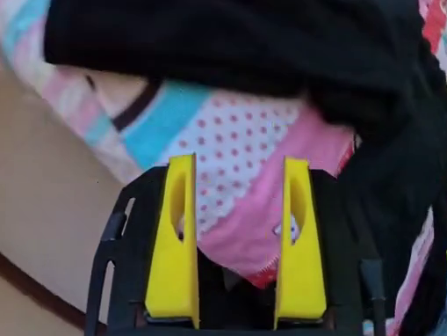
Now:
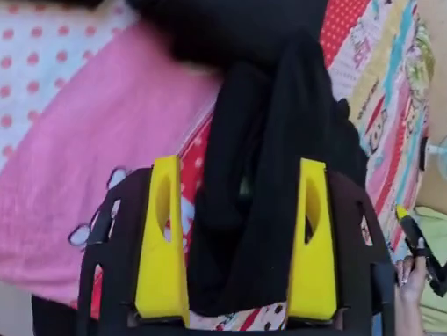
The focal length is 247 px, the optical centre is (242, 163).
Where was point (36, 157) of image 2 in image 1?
[267, 170]
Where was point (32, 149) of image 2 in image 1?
[266, 166]
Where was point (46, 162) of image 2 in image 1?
[272, 173]
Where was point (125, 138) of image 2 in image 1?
[310, 160]
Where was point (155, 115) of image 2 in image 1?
[324, 146]
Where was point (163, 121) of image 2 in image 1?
[328, 150]
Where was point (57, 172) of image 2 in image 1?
[277, 179]
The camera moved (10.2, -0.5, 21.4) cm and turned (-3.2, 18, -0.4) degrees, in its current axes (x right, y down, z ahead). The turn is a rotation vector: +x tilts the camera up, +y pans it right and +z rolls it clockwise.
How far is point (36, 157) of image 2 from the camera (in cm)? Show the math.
Match in image 1: (267, 170)
Lens distortion: too large to triangulate
Depth ≈ 17.8 cm
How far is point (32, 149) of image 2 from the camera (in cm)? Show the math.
Match in image 1: (266, 166)
Lens distortion: too large to triangulate
Depth ≈ 17.5 cm
